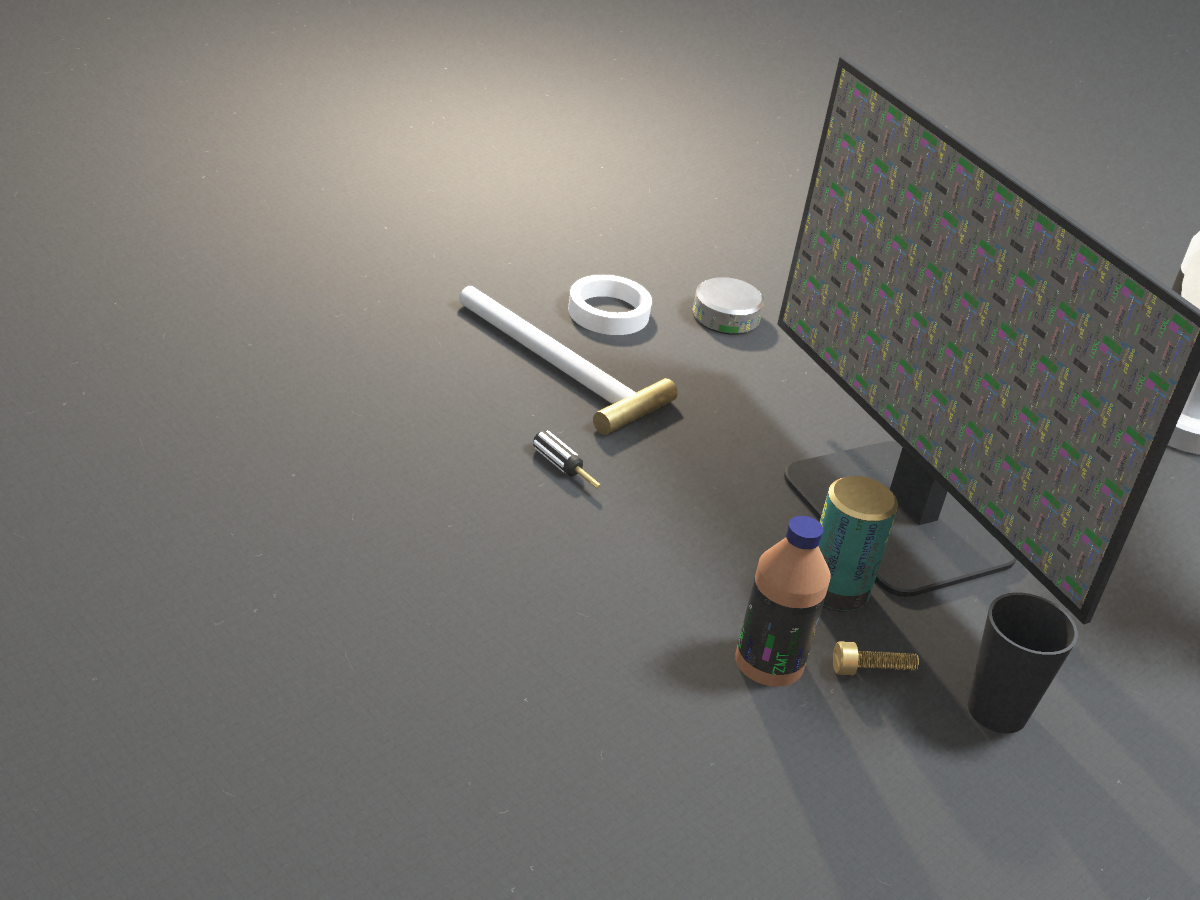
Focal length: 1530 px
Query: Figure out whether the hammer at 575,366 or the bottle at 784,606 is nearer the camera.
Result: the bottle
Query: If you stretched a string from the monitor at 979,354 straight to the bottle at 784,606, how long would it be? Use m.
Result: 0.32 m
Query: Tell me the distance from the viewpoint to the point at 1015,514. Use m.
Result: 1.44 m
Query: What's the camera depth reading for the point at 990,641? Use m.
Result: 1.34 m
